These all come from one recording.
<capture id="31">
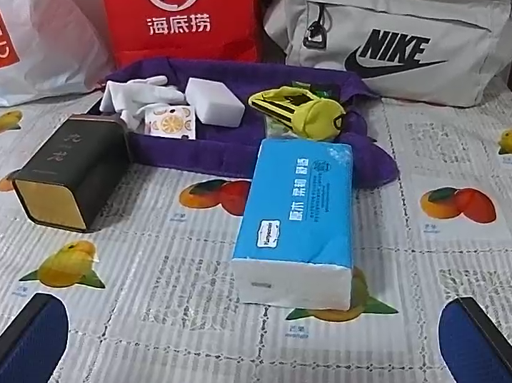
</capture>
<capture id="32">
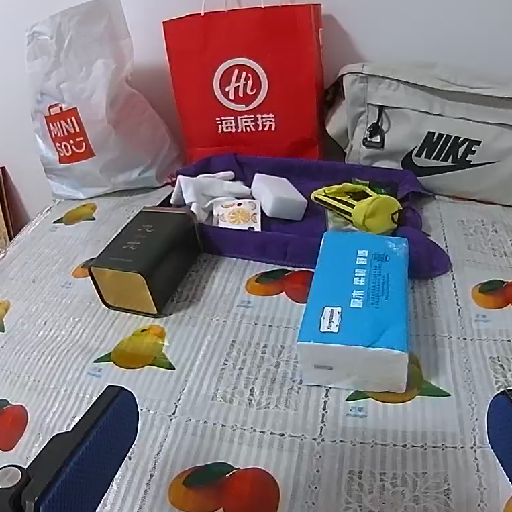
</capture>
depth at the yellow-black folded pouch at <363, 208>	43.7 cm
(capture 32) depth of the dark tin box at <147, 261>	39.0 cm
